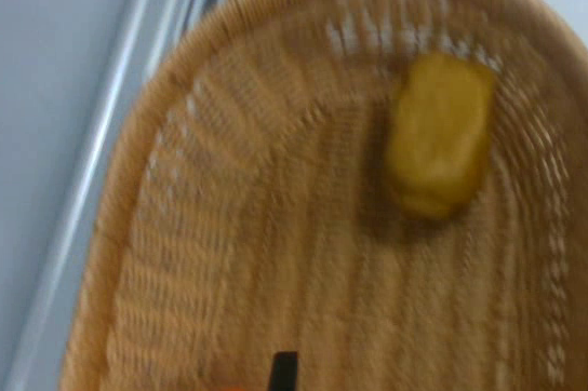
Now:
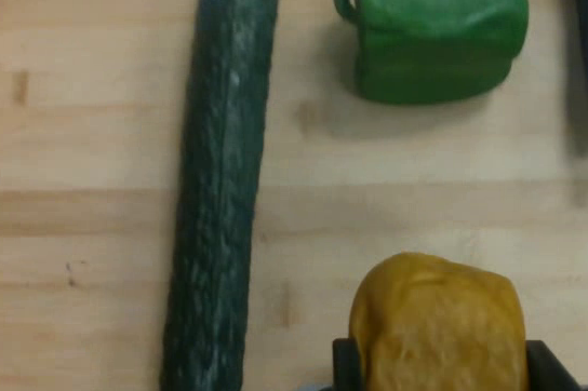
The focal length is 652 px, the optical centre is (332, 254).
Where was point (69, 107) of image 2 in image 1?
out of view
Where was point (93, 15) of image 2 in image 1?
out of view
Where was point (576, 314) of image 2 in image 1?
out of view
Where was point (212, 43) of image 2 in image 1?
out of view
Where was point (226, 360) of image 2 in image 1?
out of view
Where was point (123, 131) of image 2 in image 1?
out of view
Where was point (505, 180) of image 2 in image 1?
out of view
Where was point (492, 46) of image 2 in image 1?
out of view
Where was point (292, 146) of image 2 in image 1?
out of view
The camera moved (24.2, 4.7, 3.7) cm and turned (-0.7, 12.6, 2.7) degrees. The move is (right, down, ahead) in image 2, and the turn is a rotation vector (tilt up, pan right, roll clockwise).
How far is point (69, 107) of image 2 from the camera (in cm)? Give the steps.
Match in image 1: out of view, so can't triangulate
Depth ≈ 34.5 cm
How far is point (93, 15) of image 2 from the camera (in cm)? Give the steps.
Match in image 1: out of view, so can't triangulate
Depth ≈ 35.9 cm
